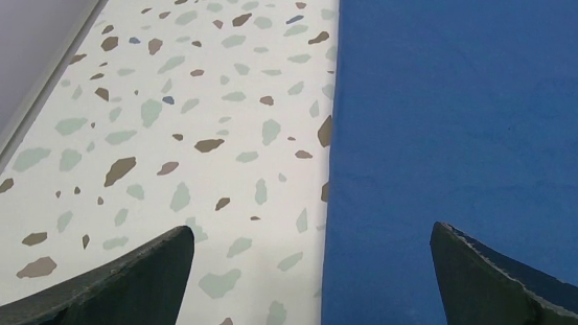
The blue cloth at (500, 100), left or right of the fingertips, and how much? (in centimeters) 11.8 cm right.
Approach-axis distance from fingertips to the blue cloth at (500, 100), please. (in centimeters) 13.0 cm.
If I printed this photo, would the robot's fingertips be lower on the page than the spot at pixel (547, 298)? No.
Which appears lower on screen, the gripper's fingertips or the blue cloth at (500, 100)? The gripper's fingertips.
